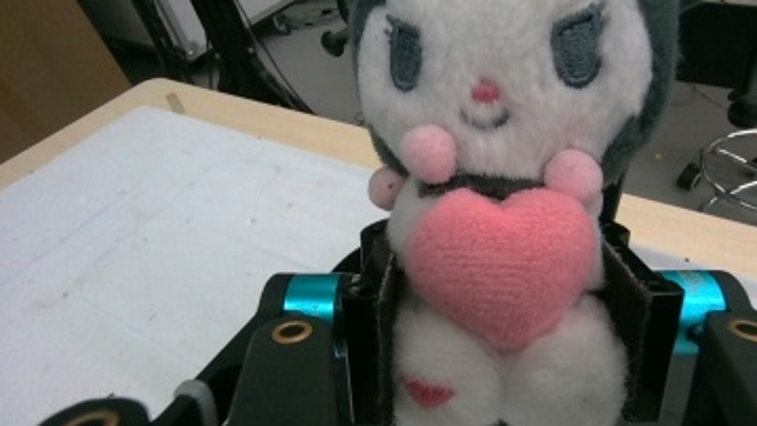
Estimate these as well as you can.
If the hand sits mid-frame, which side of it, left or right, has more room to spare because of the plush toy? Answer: left
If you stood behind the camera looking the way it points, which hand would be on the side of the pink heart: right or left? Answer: right
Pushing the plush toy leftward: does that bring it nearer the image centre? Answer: yes
